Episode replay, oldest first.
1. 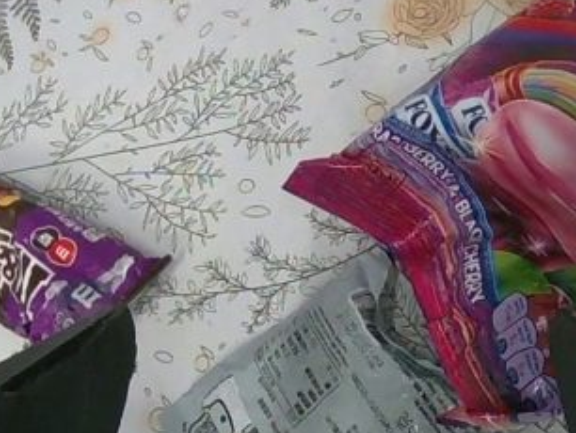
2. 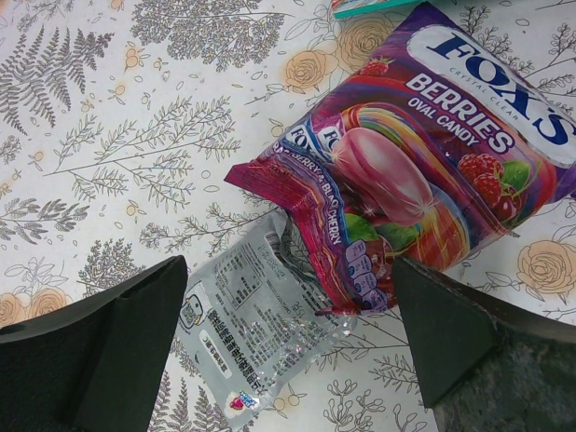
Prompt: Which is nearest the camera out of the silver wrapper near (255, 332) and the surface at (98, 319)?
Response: surface at (98, 319)

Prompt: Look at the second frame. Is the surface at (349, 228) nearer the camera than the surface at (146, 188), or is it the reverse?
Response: surface at (349, 228)

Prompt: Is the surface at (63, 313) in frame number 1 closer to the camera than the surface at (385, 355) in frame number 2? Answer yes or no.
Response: No.

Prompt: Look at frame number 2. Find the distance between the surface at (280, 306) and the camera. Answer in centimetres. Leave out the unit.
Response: 19.5

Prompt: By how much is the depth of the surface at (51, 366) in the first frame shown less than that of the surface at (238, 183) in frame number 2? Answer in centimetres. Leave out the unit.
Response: 8.3

